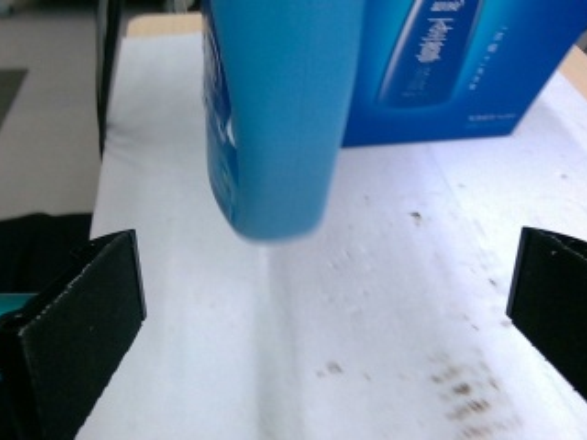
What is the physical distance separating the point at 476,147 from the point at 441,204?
0.283ft

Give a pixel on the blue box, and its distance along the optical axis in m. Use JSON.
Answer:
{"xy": [461, 63], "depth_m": 0.314}

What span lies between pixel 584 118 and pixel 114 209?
0.466 m

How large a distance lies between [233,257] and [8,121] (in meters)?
1.363

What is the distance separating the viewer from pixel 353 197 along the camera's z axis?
0.337 metres

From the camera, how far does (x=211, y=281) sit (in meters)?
0.283

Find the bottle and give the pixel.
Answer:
(279, 110)

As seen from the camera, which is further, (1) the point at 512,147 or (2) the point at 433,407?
(1) the point at 512,147

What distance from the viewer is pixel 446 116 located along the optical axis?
1.178 ft

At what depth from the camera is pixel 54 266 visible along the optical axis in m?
0.341

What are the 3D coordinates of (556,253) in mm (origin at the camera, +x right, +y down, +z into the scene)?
(53, 7, 82)

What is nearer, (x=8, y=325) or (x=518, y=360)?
(x=8, y=325)

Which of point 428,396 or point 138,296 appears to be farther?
point 428,396

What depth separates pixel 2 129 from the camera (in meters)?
1.249

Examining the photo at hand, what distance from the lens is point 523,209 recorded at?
34.0 centimetres

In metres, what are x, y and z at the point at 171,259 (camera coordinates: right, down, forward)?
(-0.090, 0.029, 0.292)

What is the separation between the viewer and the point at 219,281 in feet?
0.931

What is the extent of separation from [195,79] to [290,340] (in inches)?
11.58

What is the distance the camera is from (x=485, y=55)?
0.313 m
